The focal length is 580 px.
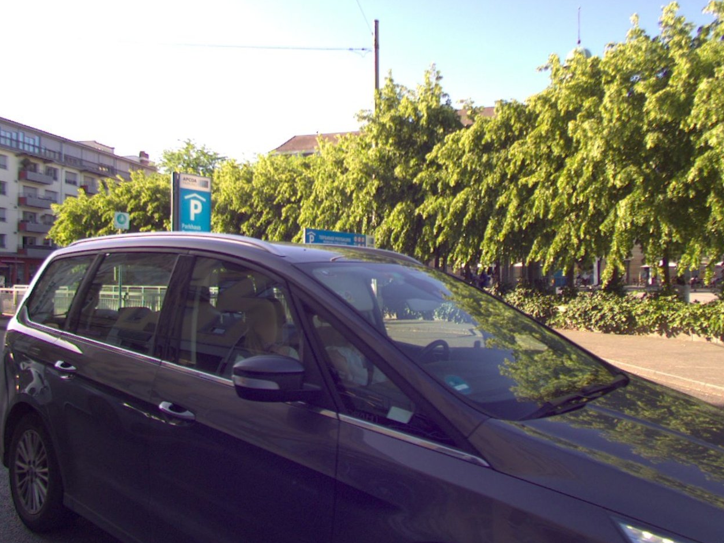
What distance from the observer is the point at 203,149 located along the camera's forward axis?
2247 inches

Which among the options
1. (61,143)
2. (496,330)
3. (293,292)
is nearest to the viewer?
(293,292)

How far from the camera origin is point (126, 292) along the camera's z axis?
3.01m

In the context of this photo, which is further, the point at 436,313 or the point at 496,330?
the point at 436,313

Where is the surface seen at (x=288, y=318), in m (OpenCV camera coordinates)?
(-0.56, 0.34, 4.30)

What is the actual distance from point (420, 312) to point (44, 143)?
244 ft

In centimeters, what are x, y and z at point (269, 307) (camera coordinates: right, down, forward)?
(-71, 27, 435)

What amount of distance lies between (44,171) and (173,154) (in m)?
24.9

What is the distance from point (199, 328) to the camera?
165 inches

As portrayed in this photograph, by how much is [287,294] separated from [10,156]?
7080 centimetres

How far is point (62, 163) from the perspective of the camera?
6802 cm

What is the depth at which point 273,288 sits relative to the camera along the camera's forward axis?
2.40m

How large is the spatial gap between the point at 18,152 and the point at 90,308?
7001 centimetres

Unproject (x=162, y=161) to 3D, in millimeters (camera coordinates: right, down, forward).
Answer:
(-18516, -9853, 51965)

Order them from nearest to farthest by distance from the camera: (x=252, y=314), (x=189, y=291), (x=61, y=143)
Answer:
(x=189, y=291)
(x=252, y=314)
(x=61, y=143)

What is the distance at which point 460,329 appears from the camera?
349 centimetres

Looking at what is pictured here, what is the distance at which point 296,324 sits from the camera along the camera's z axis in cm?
441

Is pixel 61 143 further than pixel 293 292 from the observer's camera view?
Yes

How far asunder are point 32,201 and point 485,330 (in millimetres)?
70522

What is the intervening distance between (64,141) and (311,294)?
2991 inches

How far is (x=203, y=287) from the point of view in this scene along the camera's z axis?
319 cm

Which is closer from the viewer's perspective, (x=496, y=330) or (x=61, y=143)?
(x=496, y=330)

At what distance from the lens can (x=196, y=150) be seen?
187 ft
